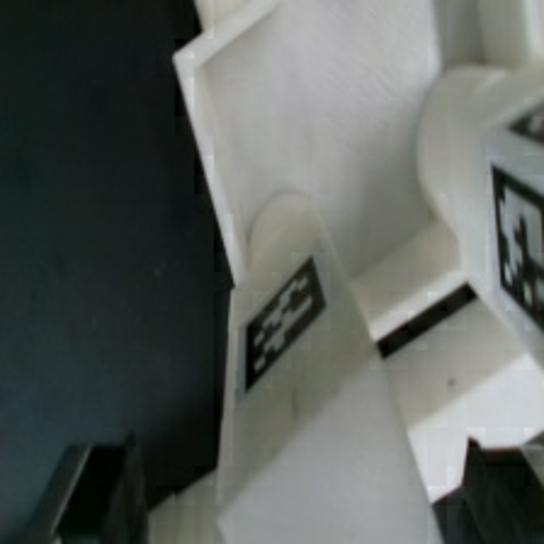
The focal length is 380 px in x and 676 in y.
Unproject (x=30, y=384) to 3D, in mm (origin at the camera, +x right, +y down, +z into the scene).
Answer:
(-98, 26, 154)

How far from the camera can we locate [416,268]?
0.134 metres

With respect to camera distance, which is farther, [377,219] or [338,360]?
[377,219]

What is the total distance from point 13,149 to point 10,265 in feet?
0.083

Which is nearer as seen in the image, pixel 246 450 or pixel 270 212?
pixel 246 450

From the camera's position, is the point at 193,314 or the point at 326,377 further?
the point at 193,314

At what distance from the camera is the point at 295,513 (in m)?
0.062

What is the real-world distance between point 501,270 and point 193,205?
0.332 ft

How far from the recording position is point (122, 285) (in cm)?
14.8

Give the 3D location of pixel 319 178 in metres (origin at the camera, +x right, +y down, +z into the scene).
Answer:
(0.016, -0.019, 0.142)

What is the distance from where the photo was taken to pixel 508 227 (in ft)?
0.309

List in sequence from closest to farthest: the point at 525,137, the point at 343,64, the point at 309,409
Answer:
the point at 309,409
the point at 525,137
the point at 343,64

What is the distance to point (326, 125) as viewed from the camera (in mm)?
139

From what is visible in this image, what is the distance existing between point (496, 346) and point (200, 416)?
11.6 cm

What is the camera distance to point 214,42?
107 millimetres

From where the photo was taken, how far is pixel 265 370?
3.10 inches

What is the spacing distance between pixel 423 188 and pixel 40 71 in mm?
137

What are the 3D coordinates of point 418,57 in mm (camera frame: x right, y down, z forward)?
(51, -42, 137)

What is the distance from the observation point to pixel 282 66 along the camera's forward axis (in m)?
0.134

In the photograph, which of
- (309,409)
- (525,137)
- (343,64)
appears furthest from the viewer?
(343,64)

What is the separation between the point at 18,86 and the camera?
0.435 feet

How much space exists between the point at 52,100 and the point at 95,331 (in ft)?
0.165

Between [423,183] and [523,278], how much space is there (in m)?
0.052
